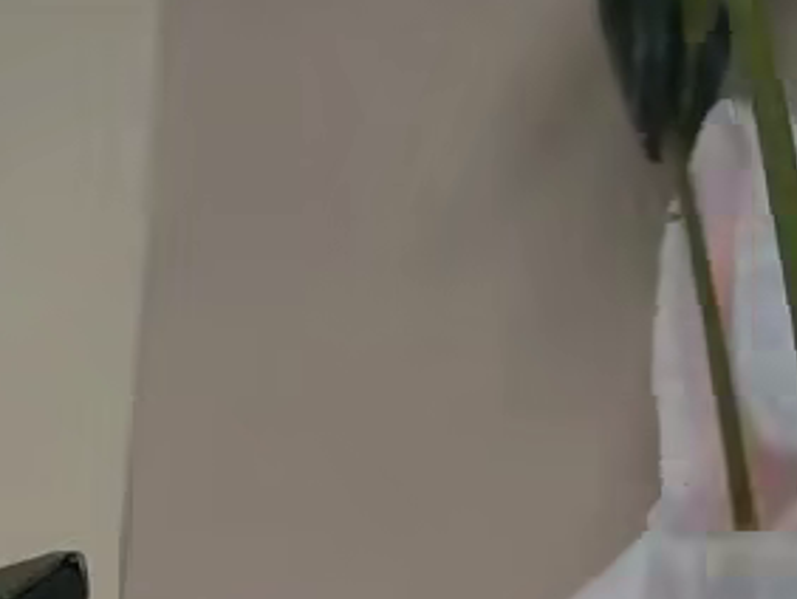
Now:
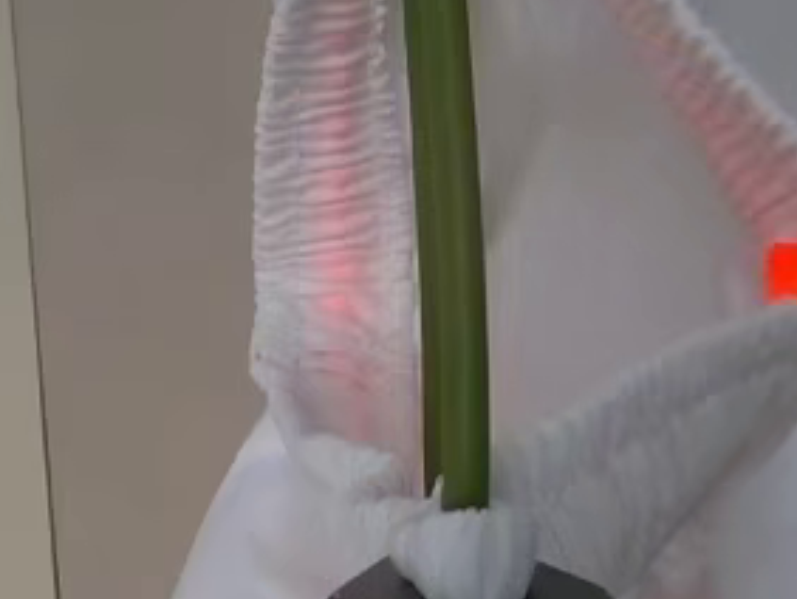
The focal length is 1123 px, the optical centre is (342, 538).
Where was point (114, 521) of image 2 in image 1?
[180, 542]
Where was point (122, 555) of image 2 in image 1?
[182, 571]
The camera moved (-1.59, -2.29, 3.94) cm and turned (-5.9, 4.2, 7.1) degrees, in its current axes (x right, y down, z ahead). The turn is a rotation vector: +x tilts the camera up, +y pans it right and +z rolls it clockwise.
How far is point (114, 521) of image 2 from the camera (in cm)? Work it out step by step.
Match in image 1: (180, 542)
Lens distortion: small
With the camera's turn undone = (180, 542) rotated by (5.9, -4.2, -7.1) degrees = (89, 451)
Disparity in y = 451 - 521 = -70 px
Pixels from centre = 451 - 538 = -87 px
Depth = (focal length * move down - pixels from centre * move ahead) / disparity = (1123 * (-2.29) - (-87) * 3.94) / (-70) = (-2571.67 - (-342.78)) / (-70) = -2228.89 / (-70) = 31.8 cm
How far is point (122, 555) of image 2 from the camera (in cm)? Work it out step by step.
Match in image 1: (182, 571)
Lens distortion: small
With the camera's turn undone = (182, 571) rotated by (5.9, -4.2, -7.1) degrees = (95, 480)
Disparity in y = 480 - 555 = -75 px
Pixels from centre = 480 - 538 = -58 px
Depth = (focal length * move down - pixels from centre * move ahead) / disparity = (1123 * (-2.29) - (-58) * 3.94) / (-75) = (-2571.67 - (-228.52)) / (-75) = -2343.15 / (-75) = 31.2 cm
